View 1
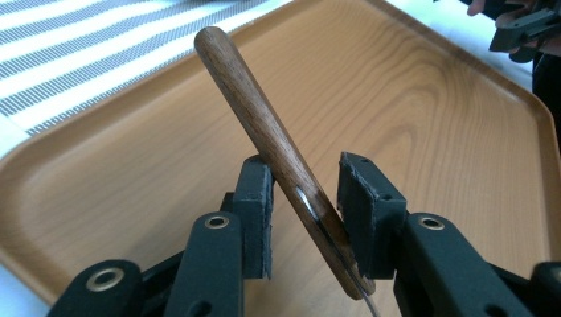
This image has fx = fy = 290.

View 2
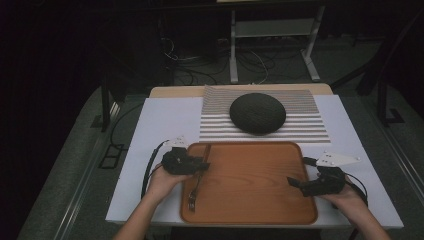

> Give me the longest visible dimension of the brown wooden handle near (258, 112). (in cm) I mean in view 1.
9.3 cm
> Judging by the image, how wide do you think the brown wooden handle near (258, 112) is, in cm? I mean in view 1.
1.0 cm
